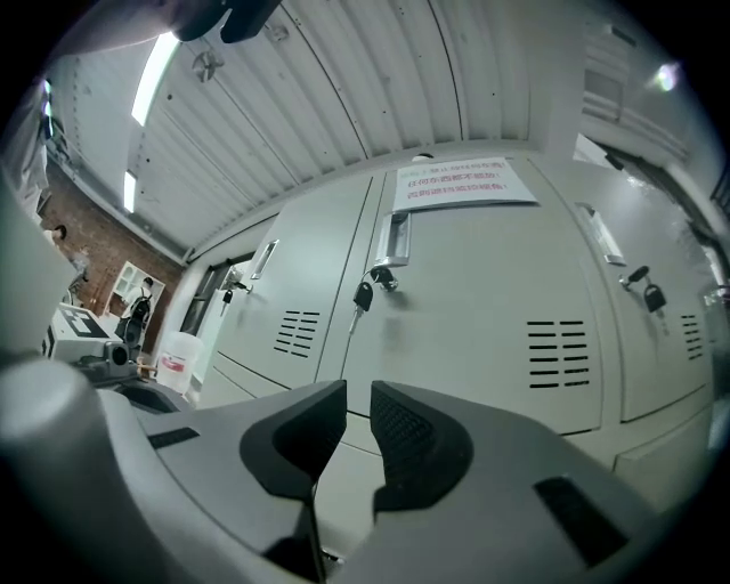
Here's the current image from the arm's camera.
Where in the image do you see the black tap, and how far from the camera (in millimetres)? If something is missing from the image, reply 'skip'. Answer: skip
What's the z-distance of the paper notice from the camera? If something is missing from the image, reply 'skip'. Answer: 227 mm
